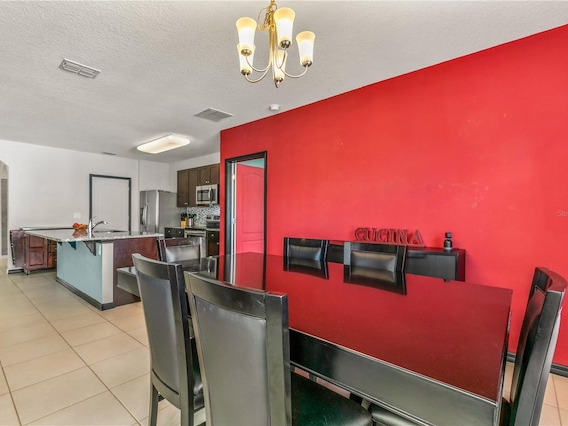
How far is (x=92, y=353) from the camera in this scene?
95.9 inches

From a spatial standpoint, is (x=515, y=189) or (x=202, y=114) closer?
(x=515, y=189)

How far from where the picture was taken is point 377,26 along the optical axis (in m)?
2.13

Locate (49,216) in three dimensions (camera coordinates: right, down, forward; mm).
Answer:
(-4992, 75, 5892)

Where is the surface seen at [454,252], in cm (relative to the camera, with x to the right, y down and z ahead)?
(142, 33, 245)

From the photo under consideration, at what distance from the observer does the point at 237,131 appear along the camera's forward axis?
4.63 metres

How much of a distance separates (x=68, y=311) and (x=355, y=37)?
14.1 ft

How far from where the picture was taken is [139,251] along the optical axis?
394 cm

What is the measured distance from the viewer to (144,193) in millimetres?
7165

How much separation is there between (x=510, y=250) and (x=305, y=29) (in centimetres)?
241

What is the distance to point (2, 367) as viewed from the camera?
2.17 metres

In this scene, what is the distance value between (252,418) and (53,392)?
6.25 ft

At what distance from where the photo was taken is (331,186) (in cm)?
351

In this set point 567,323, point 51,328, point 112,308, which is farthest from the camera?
point 112,308

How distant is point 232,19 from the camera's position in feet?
6.65

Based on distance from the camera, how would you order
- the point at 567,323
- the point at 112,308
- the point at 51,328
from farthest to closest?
the point at 112,308 > the point at 51,328 > the point at 567,323

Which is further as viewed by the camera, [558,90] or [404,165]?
[404,165]

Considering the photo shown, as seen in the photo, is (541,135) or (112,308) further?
(112,308)

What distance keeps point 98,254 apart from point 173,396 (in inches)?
117

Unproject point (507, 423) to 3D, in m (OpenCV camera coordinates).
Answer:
(0.81, 0.76, 1.07)

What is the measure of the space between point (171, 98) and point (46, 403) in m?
3.07

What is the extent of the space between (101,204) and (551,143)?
7805 mm

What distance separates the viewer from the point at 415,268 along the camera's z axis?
255cm
